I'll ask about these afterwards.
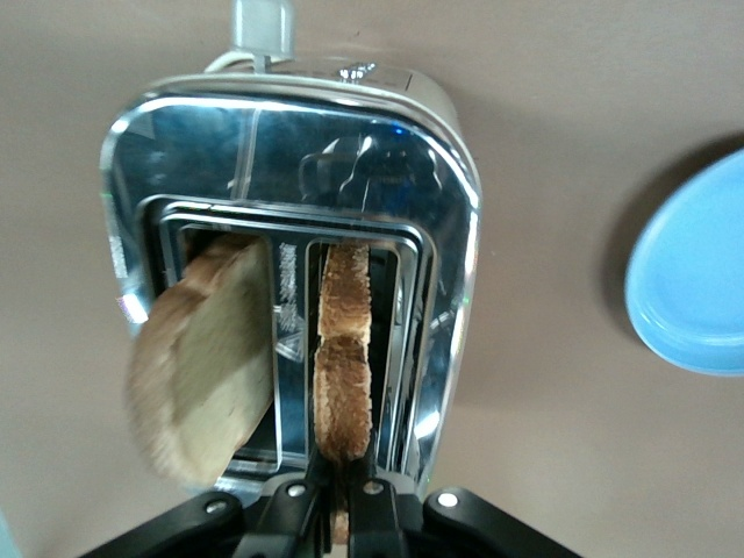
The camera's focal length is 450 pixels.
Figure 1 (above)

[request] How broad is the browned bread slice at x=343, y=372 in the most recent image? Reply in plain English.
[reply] 0.016m
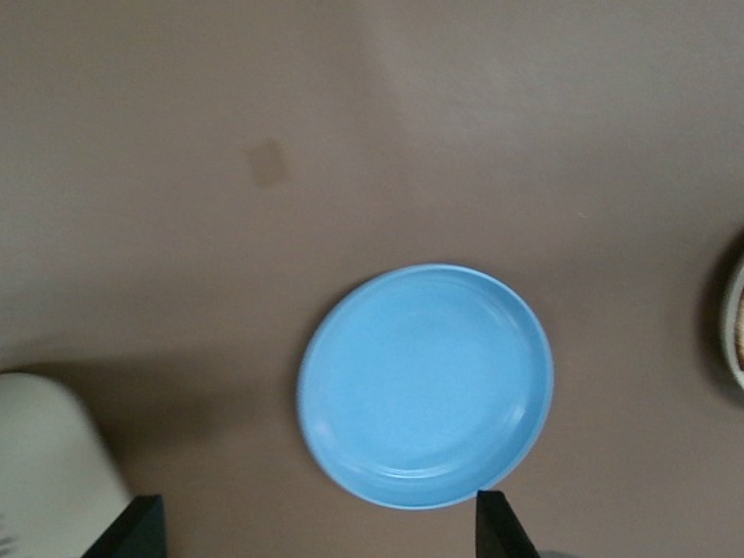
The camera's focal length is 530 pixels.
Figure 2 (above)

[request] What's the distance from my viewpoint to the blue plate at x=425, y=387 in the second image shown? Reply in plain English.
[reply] That's 0.421m.
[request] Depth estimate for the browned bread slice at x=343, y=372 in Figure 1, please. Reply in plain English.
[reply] I'd estimate 0.128m.
